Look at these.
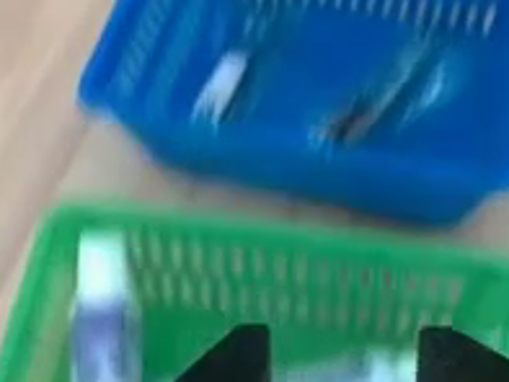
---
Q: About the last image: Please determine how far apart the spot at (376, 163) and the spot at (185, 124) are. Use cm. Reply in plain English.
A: The distance from the spot at (376, 163) to the spot at (185, 124) is 6.5 cm.
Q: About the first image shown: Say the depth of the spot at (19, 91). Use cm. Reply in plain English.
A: The distance from the camera to the spot at (19, 91) comes out to 36.8 cm.
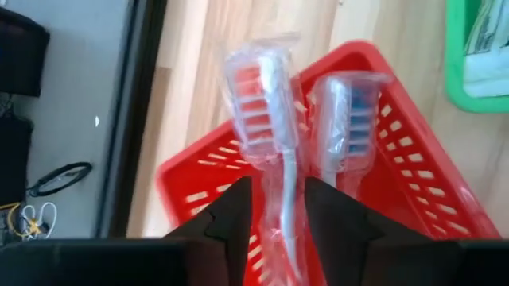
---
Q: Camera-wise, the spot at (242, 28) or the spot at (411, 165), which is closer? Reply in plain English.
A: Of the spot at (242, 28) and the spot at (411, 165), the one in front from the camera's view is the spot at (411, 165).
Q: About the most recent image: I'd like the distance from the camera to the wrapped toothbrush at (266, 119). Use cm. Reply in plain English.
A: From the lens, the wrapped toothbrush at (266, 119) is about 9.2 cm away.
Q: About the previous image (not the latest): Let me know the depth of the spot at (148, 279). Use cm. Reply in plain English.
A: From the lens, the spot at (148, 279) is about 29.2 cm away.
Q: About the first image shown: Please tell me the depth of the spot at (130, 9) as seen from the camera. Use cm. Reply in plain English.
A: The z-distance from the camera to the spot at (130, 9) is 31.1 cm.
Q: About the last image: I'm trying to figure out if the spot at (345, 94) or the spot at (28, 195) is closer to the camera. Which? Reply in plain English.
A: Between the spot at (345, 94) and the spot at (28, 195), the one that comes first in depth is the spot at (345, 94).
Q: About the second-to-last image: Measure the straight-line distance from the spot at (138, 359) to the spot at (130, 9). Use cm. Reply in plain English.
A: Between the spot at (138, 359) and the spot at (130, 9), the distance is 12.8 cm.
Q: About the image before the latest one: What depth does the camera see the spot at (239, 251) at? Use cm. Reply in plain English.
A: In camera coordinates, the spot at (239, 251) has a depth of 26.8 cm.
